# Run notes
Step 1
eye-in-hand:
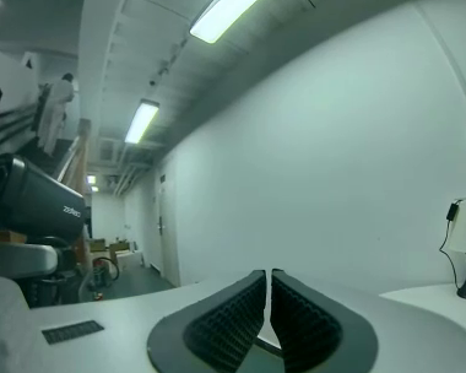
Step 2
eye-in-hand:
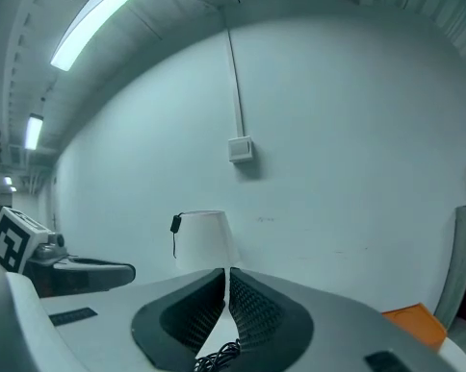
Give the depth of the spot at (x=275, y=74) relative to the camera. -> I'd say 54.5 centimeters.
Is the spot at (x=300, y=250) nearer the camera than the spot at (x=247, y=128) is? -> Yes
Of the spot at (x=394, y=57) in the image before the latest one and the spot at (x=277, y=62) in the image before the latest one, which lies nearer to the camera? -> Going with the spot at (x=394, y=57) in the image before the latest one.
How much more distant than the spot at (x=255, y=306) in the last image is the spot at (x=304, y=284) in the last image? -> About 38.2 centimeters.
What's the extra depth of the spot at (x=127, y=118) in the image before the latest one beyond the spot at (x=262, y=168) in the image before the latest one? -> Something like 129.9 centimeters.
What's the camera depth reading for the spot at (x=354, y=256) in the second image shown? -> 41.1 centimeters from the camera.
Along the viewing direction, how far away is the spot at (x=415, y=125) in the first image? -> 53.6 centimeters or so.
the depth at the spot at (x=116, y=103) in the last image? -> Roughly 94.0 centimeters from the viewpoint.
